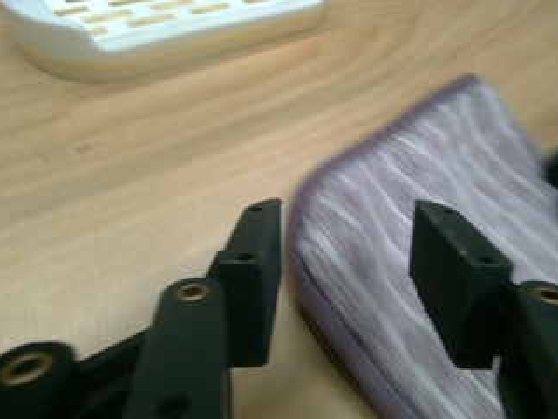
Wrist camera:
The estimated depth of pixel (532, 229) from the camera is 0.147 m.
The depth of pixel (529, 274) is 0.135 m.
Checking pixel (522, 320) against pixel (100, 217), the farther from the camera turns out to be pixel (100, 217).
